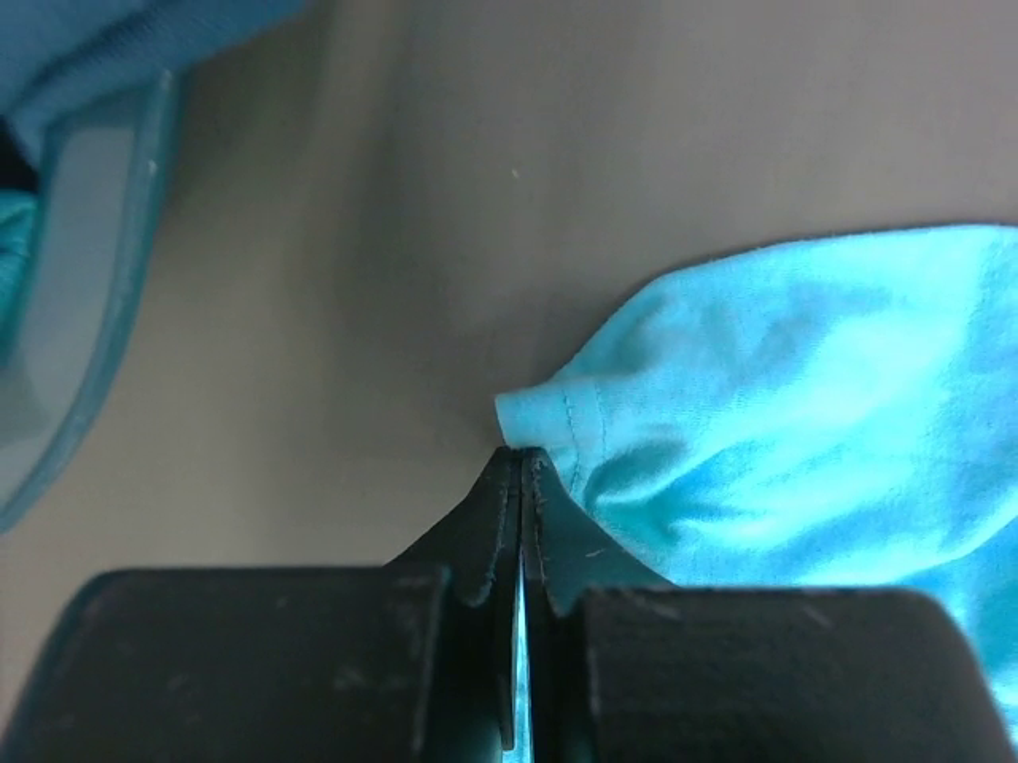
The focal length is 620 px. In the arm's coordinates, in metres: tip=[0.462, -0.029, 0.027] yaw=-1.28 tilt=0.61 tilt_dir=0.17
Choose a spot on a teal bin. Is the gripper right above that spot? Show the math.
Teal bin: pixel (107, 159)
Where the gripper would land: (519, 454)
Gap right in the image ≈ -0.045 m
Gap up in the image ≈ 0.063 m
Image right, in the arm's axes = (cos(yaw), sin(yaw)) = (cos(-1.28), sin(-1.28)) = (0.287, -0.958)
Image up, in the arm's axes = (-sin(yaw), cos(yaw)) = (0.958, 0.287)
Move = gap right × image right + gap up × image up = -0.045 × (0.287, -0.958) + 0.063 × (0.958, 0.287) = (0.047, 0.061) m
Target = tip + move = (0.462, -0.029) + (0.047, 0.061) = (0.509, 0.032) m
Distance to move = √(0.047² + 0.061²) = 0.077 m
Lined up (within 0.02 m)? 0.077 ≥ 0.02, so no
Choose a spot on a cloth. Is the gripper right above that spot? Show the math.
Cloth: pixel (789, 414)
Where the gripper would land: (519, 454)
Gap right in the image ≈ 0.061 m
Gap up in the image ≈ 0.014 m
Image right, in the arm's axes = (cos(yaw), sin(yaw)) = (cos(-1.28), sin(-1.28)) = (0.287, -0.958)
Image up, in the arm's axes = (-sin(yaw), cos(yaw)) = (0.958, 0.287)
Move = gap right × image right + gap up × image up = 0.061 × (0.287, -0.958) + 0.014 × (0.958, 0.287) = (0.031, -0.054) m
Target = tip + move = (0.462, -0.029) + (0.031, -0.054) = (0.493, -0.083) m
Distance to move = √(0.031² + (-0.054)²) = 0.062 m
Lined up (within 0.02 m)? 0.062 ≥ 0.02, so no
